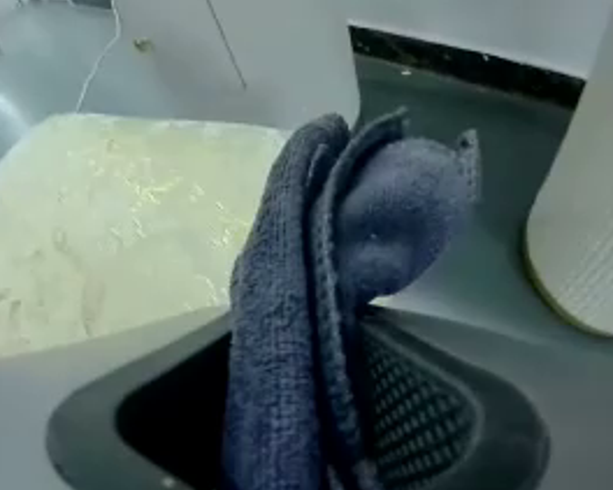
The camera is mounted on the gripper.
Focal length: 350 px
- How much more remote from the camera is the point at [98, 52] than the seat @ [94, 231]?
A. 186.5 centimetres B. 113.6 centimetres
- B.
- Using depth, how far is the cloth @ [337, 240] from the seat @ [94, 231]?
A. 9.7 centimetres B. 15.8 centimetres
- B.
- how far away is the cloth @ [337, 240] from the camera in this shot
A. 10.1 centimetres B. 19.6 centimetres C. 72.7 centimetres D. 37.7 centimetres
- A.
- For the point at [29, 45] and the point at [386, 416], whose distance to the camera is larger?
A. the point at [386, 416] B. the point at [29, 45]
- B.
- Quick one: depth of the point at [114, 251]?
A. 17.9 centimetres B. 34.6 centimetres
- A.
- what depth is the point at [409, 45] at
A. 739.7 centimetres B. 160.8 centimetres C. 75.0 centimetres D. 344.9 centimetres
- C.
